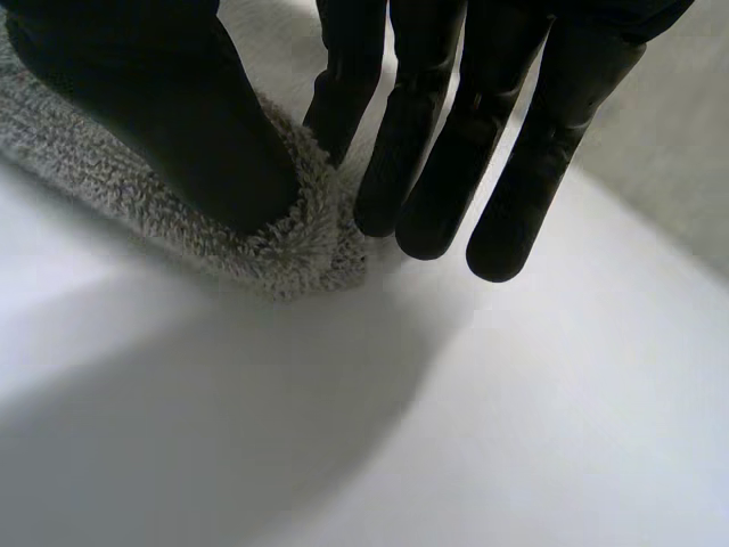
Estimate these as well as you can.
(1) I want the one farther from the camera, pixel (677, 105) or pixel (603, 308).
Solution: Pixel (677, 105)
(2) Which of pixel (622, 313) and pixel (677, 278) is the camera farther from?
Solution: Pixel (677, 278)
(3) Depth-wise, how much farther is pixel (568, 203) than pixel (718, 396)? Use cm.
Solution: Around 11.4 centimeters
